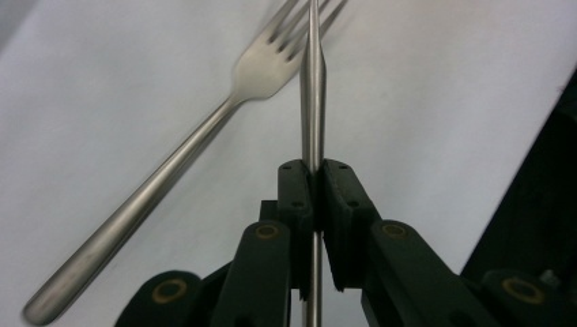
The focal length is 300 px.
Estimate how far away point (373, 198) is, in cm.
14.9
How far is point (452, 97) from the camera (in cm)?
15.6
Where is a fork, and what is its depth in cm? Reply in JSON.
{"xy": [271, 57], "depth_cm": 13.9}
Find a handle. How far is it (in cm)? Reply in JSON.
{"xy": [55, 296], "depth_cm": 12.4}
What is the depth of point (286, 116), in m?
0.141
